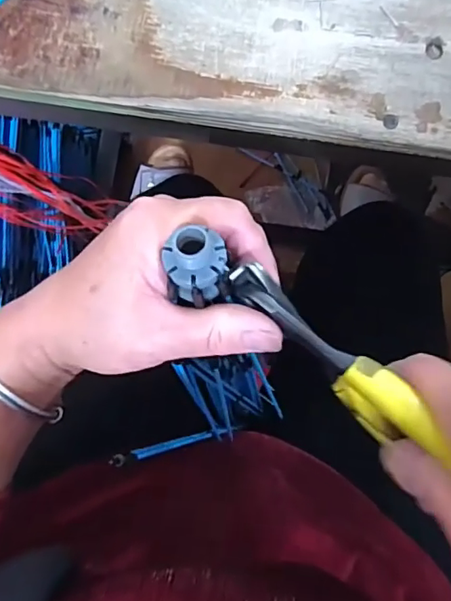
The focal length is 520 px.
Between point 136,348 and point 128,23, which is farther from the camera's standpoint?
point 128,23

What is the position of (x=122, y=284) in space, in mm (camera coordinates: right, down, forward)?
(-40, -7, 207)

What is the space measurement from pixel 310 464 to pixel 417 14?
29.4 cm

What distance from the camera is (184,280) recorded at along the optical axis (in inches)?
7.67

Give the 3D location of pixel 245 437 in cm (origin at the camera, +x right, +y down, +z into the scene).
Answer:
(1.6, 9.8, 39.2)

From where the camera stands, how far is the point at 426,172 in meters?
0.996

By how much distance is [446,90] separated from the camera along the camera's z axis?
0.886 feet

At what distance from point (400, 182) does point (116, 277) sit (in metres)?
0.959

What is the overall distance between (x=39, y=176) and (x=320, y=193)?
25.27 inches

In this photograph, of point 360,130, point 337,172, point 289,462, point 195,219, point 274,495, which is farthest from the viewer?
point 337,172

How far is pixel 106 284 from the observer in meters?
0.208

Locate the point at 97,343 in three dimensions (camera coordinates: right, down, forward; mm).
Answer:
(-50, 16, 215)

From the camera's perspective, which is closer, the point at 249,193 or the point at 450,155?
the point at 450,155

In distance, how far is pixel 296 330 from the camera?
198mm

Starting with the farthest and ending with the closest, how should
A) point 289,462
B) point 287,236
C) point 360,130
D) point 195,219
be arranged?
point 287,236 > point 289,462 > point 360,130 > point 195,219

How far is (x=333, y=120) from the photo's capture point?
0.273 meters

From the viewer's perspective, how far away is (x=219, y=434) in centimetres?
37.6

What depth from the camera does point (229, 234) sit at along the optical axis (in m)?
0.212

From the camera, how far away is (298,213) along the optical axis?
1055 millimetres

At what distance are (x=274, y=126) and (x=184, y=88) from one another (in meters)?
0.054

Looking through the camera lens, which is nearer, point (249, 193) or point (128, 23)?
point (128, 23)

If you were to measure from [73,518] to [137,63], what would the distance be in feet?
0.877

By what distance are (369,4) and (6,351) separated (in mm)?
260
